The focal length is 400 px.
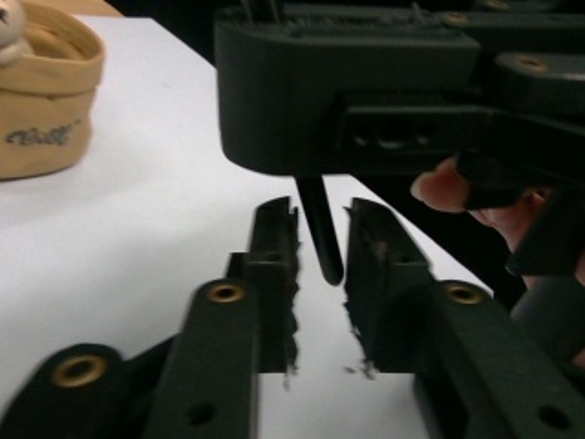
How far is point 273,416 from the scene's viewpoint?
201 mm

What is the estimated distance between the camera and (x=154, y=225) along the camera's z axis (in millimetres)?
252

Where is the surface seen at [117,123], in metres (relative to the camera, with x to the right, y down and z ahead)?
(-0.137, -0.075, 0.308)

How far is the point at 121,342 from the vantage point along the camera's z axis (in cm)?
19.0

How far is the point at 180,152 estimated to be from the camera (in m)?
0.319

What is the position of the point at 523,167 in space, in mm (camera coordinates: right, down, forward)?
(31, -7, 54)

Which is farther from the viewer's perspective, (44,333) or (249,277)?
(44,333)

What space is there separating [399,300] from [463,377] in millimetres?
26

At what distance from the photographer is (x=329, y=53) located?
4.8 centimetres

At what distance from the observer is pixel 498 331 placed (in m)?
0.072

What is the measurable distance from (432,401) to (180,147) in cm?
28.9

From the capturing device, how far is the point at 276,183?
35.3 cm

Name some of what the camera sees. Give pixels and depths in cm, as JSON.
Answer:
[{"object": "tan fabric pouch", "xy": [8, 101], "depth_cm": 18.9}]

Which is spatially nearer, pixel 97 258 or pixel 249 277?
pixel 249 277

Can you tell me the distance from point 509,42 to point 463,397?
0.204 ft

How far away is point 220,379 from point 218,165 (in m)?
0.285

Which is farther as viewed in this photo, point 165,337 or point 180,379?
point 165,337

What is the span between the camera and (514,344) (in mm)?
69
